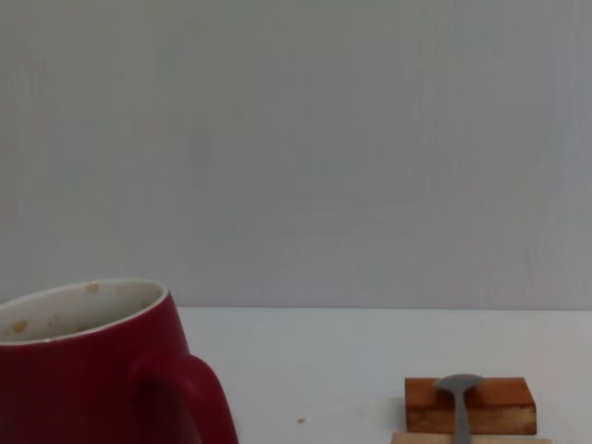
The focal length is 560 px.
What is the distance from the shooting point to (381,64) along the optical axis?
40.4cm

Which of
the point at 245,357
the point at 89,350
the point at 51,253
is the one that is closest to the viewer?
the point at 89,350

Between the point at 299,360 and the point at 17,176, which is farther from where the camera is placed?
the point at 17,176

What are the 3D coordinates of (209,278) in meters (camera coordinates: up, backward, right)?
(-0.048, -0.486, -0.080)

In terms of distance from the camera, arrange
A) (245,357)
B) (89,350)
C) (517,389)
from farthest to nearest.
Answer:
1. (245,357)
2. (517,389)
3. (89,350)

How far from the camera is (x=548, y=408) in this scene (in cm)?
29.1

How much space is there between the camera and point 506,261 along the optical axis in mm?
422

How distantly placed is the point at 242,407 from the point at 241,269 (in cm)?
17.3

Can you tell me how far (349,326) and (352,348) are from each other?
0.041 m

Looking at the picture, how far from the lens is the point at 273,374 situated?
1.156ft

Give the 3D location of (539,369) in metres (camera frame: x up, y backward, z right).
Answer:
(-0.086, -0.333, 0.140)

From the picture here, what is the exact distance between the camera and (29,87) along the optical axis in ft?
1.563

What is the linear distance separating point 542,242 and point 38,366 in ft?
1.130

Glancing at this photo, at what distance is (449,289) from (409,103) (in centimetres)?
14.7

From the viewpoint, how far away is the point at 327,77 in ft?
1.362

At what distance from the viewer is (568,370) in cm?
32.9

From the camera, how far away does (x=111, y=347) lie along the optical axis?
8.20 inches

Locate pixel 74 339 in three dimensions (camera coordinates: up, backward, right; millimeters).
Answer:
(-42, -204, -82)

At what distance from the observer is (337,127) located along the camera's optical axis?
42.3 cm

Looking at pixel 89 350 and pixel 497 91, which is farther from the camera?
pixel 497 91

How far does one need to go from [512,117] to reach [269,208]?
19.4cm

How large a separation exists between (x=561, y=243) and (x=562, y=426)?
0.172 m

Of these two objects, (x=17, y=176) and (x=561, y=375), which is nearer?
(x=561, y=375)
